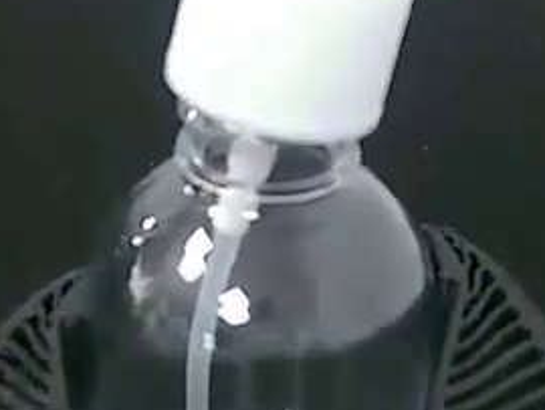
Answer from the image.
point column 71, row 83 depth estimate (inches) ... 10.1
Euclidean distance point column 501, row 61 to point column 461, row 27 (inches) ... 0.8
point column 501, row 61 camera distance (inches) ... 10.6
